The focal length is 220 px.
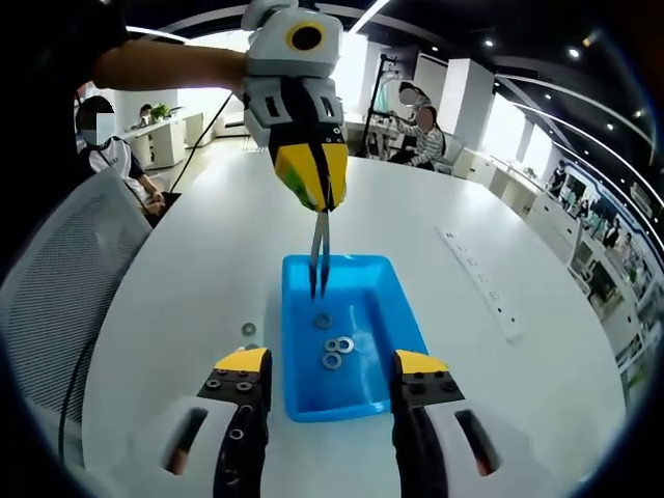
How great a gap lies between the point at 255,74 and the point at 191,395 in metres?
0.286

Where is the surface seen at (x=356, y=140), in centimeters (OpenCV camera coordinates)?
(28.1, -138.4, 242.5)

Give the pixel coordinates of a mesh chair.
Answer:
[52,301]

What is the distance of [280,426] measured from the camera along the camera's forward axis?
0.142 metres

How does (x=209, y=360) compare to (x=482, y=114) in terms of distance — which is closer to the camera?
(x=209, y=360)

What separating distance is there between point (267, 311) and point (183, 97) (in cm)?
491.5

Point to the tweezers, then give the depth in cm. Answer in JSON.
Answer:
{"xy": [314, 253], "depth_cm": 17.0}

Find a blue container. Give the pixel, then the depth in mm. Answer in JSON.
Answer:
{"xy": [301, 399], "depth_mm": 165}

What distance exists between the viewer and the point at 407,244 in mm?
376

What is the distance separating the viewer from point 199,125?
9.573ft

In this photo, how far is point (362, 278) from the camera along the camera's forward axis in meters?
0.266

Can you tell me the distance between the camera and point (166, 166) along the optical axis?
2452 millimetres

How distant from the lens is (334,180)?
14.0 cm

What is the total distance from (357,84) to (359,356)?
4.172m

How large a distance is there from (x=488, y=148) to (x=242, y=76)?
5.008m

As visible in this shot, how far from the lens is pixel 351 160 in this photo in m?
0.719

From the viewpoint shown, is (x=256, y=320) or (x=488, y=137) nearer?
(x=256, y=320)

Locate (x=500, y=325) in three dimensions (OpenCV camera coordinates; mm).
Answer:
(259, 111, 254)

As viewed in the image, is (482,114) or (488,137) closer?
(482,114)

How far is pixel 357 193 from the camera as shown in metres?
0.506

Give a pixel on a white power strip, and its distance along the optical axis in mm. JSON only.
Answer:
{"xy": [482, 280], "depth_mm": 328}
